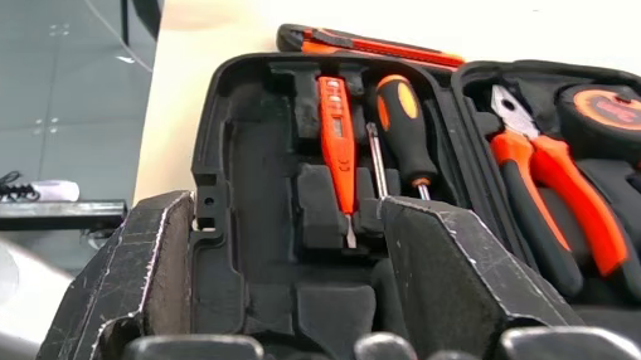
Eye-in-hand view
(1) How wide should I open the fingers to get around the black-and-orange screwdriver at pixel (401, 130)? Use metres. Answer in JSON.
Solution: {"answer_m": 0.022}
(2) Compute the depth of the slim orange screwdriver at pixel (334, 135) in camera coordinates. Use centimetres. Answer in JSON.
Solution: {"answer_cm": 27.9}
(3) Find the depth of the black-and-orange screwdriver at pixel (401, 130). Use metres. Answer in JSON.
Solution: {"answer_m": 0.283}
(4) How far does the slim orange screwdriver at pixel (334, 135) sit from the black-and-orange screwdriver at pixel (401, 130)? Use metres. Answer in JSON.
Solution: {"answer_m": 0.039}
